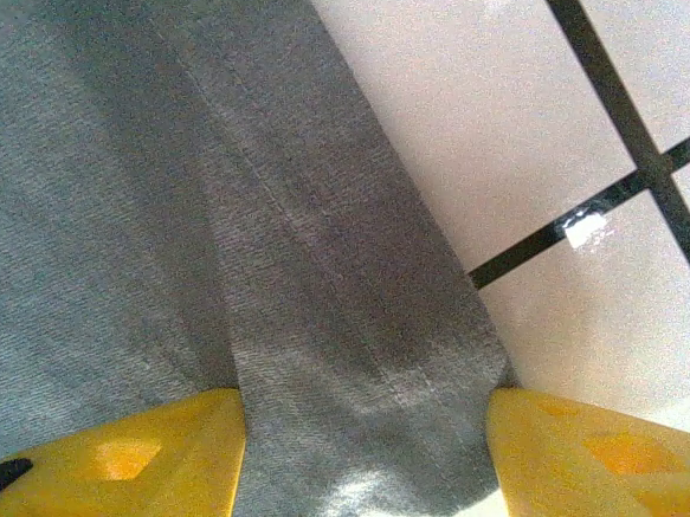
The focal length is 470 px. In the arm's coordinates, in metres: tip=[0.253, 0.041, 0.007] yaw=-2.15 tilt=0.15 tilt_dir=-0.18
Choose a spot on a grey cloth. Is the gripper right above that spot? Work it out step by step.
Grey cloth: at (199, 198)
Going straight down, the gripper lands at: (368, 410)
Gap right in the image ≈ -0.028 m
Gap up in the image ≈ 0.044 m
Image right, in the arm's axes = (cos(yaw), sin(yaw)) = (cos(-2.15), sin(-2.15)) = (-0.547, -0.837)
Image up, in the arm's axes = (-sin(yaw), cos(yaw)) = (0.837, -0.547)
Move = gap right × image right + gap up × image up = -0.028 × (-0.547, -0.837) + 0.044 × (0.837, -0.547) = (0.052, -0.001) m
Goal = tip + move = (0.253, 0.041) + (0.052, -0.001) = (0.305, 0.040) m
Distance to move = √(0.052² + (-0.001)²) = 0.052 m
Lined up (within 0.02 m)? 0.052 ≥ 0.02, so no
